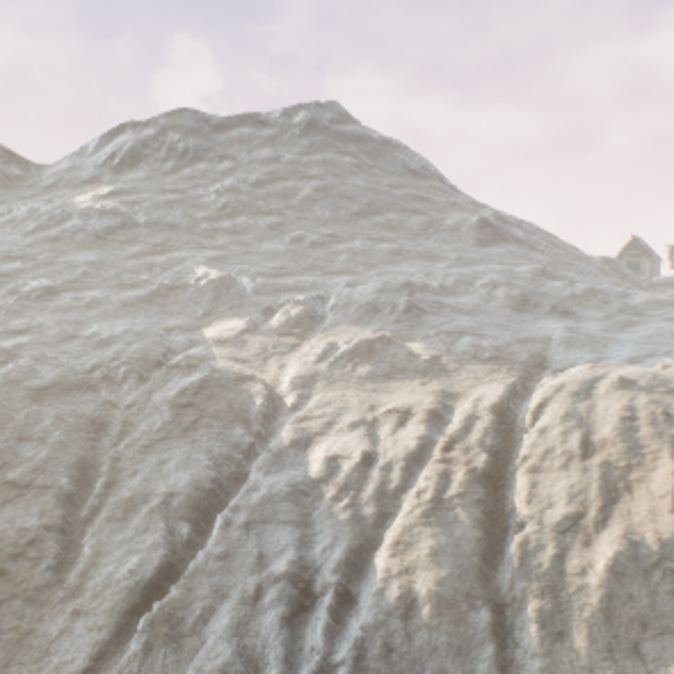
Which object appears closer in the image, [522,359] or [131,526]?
[131,526]

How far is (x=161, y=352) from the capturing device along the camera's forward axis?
43.5 metres

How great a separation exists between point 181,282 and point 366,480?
105 feet

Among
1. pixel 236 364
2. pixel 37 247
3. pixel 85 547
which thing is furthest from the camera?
pixel 37 247

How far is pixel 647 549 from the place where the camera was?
26490mm

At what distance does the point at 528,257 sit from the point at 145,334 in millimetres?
47625

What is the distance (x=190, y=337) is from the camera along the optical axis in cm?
4759

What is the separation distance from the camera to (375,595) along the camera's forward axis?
80.0 feet

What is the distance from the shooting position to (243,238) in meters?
73.9

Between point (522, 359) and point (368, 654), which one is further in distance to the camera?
point (522, 359)

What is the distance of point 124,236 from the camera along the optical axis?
70318mm

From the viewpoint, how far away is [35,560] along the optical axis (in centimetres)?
2533

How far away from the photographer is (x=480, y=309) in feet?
183

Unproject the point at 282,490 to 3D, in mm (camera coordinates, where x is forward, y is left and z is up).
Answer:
(29759, 2424, -6262)

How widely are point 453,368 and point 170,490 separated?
19.5 meters

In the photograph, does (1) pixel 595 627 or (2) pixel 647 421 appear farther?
(2) pixel 647 421

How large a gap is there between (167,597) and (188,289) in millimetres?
36111

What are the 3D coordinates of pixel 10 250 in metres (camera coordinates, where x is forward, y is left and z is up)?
(64.24, 30.69, 8.15)

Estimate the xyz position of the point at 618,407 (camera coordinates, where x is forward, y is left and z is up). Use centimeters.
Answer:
(3450, -1179, -313)

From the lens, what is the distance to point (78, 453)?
31974mm

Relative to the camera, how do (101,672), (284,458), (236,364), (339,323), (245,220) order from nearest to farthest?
(101,672), (284,458), (236,364), (339,323), (245,220)

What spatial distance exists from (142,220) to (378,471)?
5180cm

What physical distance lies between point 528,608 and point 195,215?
2441 inches
